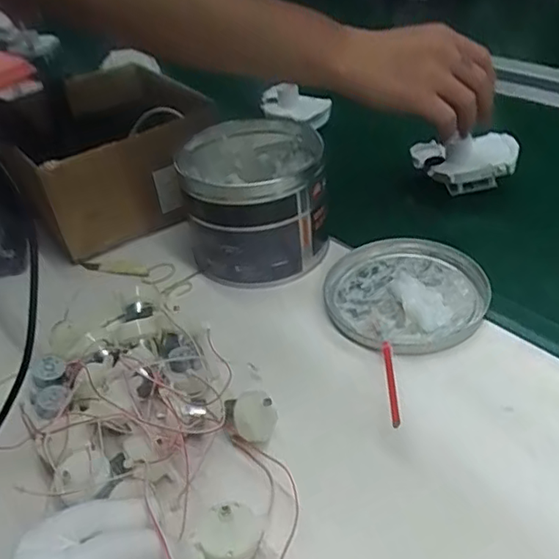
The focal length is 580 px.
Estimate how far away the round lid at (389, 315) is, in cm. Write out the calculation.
Endpoints: (323, 294), (492, 294)
Physical size ~ 14.2 cm
Apparent size = 492 - 323 = 169 px
Depth = focal length * physical size / apparent size = 580 * 14.2 / 169 = 48.7 cm
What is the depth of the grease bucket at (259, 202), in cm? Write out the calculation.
Endpoints: (249, 119), (249, 286)
Physical size ~ 15.5 cm
Apparent size = 286 - 119 = 167 px
Depth = focal length * physical size / apparent size = 580 * 15.5 / 167 = 53.8 cm
